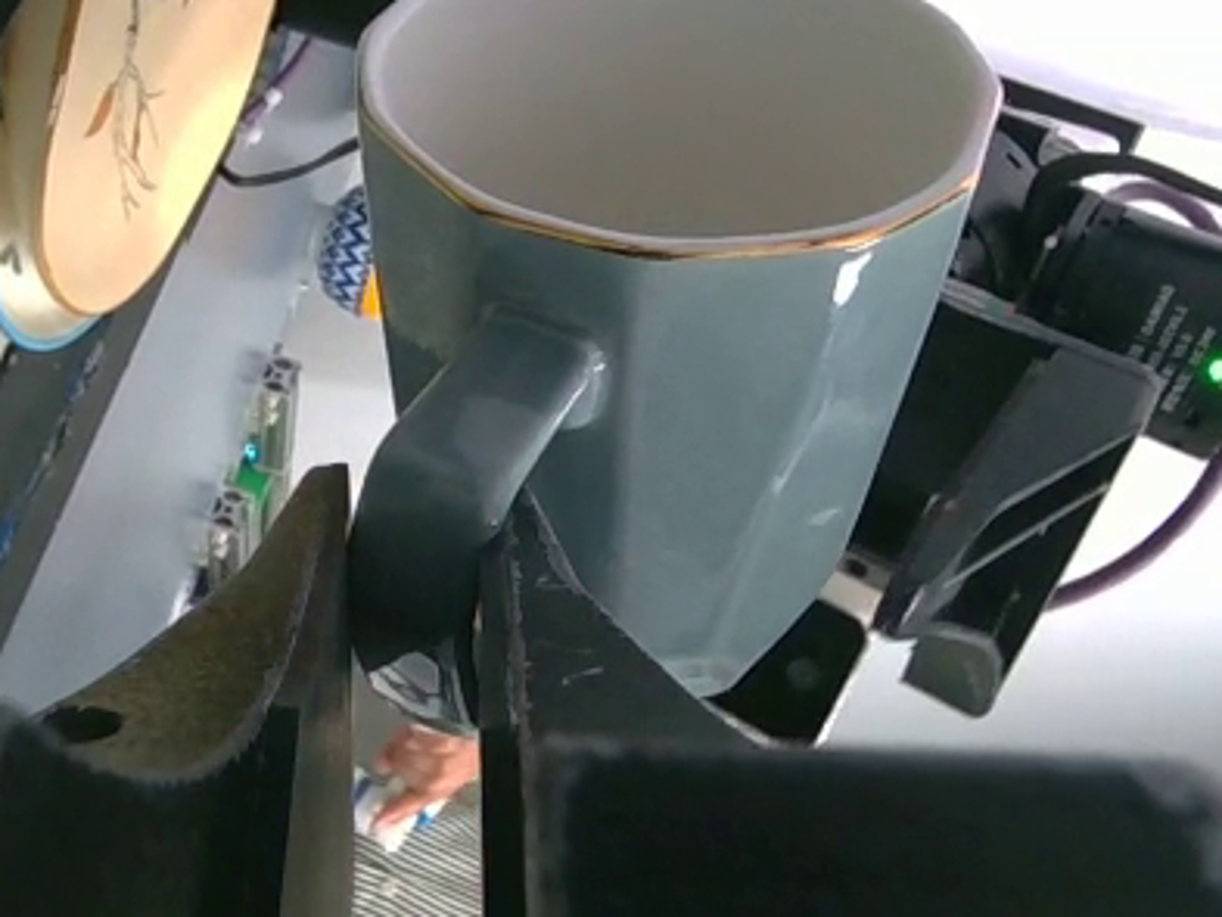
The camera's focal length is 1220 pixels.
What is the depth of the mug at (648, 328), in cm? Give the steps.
True size ≈ 6.6 cm
Edges: (388, 324), (922, 334)
Size in pixels = √((922 - 388)² + (334 - 324)²) = 534 px
Depth = focal length · true size / size in pixels = 1220 · 6.6 / 534 = 15.1 cm
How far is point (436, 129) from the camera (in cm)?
14.5
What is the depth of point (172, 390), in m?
0.64
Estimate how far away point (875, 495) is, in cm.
29.6
